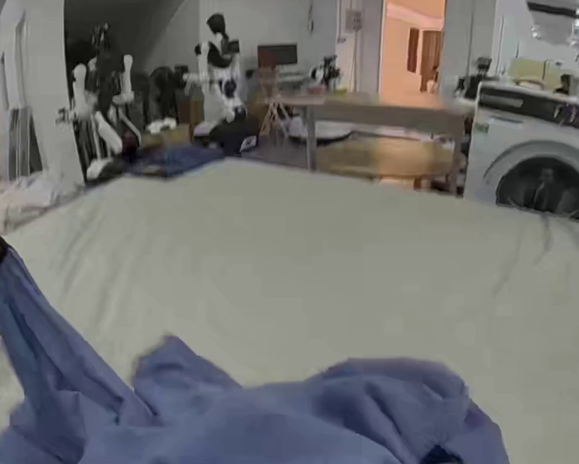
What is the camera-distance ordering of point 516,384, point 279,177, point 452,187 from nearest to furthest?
point 516,384 < point 279,177 < point 452,187

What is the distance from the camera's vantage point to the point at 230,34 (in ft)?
16.111

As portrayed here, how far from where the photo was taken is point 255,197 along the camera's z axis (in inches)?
34.72

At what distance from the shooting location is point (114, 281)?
23.53 inches

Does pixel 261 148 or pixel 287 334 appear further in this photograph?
pixel 261 148

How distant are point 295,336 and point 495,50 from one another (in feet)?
20.627

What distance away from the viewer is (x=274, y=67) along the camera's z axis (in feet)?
17.062

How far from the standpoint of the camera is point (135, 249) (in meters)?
0.694

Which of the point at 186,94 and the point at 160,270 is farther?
the point at 186,94

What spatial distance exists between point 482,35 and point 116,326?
245.62 inches

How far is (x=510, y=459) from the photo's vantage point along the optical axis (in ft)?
0.725

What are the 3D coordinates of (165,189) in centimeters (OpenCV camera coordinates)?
(-36.5, -12.9, 101.7)

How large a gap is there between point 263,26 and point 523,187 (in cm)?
538.7

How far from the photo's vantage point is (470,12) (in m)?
4.639

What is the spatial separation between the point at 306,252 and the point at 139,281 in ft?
0.955

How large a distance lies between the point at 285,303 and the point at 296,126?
3794 millimetres

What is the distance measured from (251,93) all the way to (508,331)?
484.2 cm

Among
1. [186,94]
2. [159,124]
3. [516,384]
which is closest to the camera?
[516,384]

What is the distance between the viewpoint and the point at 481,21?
4.591m

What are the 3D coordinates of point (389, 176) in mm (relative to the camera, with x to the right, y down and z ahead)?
(410, -241, 1453)

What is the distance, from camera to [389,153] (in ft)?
5.848

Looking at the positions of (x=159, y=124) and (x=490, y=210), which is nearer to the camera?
(x=490, y=210)

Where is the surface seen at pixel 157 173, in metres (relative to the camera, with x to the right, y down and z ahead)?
(-0.438, -0.196, 1.141)
